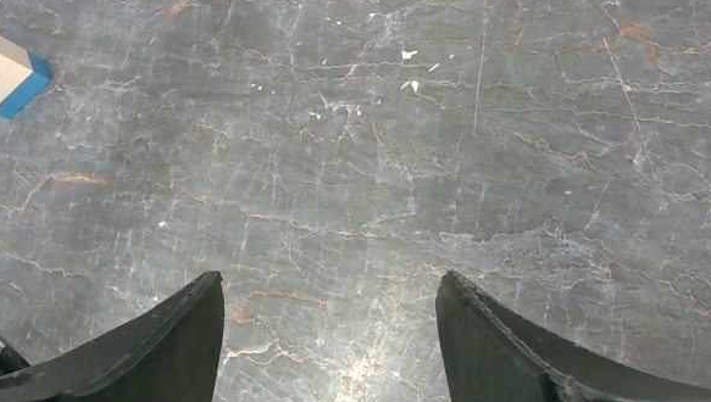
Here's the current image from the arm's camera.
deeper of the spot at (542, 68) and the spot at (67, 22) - the spot at (67, 22)
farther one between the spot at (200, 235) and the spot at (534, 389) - the spot at (200, 235)
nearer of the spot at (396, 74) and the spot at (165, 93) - the spot at (396, 74)
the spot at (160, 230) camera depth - 41.1 cm
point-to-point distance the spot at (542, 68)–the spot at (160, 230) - 30.0 cm
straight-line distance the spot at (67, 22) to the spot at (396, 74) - 36.9 cm
